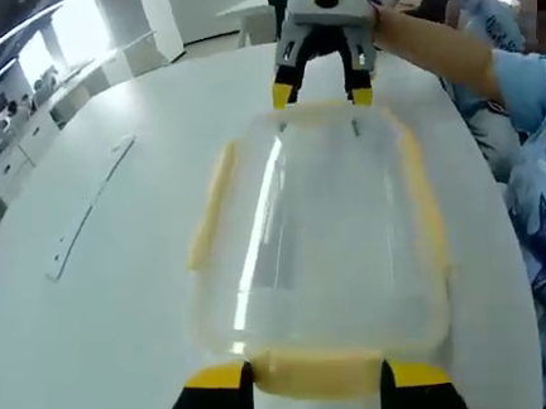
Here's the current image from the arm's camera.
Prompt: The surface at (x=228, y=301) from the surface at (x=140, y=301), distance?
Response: 9.9 centimeters

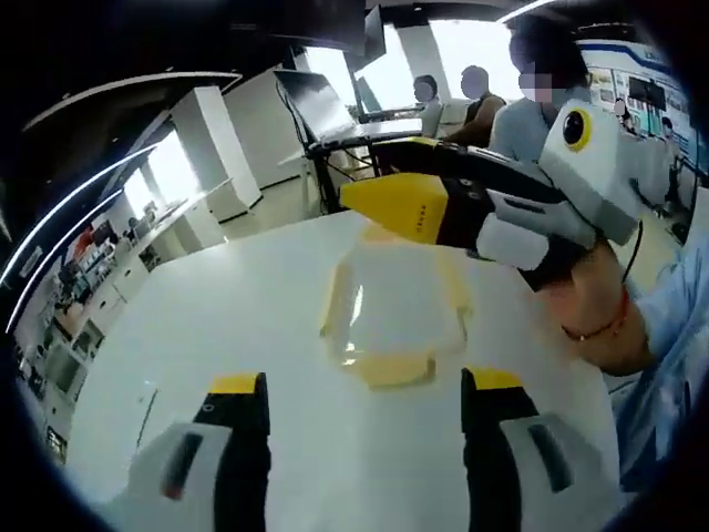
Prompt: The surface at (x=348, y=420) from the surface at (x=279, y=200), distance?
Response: 378.0 centimeters

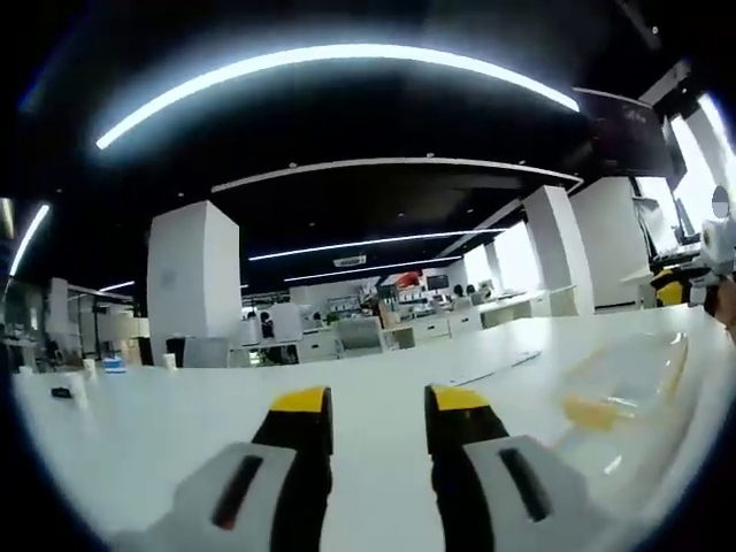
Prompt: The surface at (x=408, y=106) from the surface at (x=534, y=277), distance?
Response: 431.8 centimeters

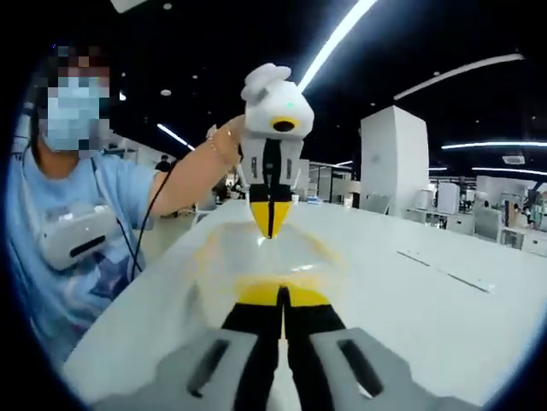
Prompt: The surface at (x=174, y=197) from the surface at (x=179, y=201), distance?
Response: 1.4 centimeters

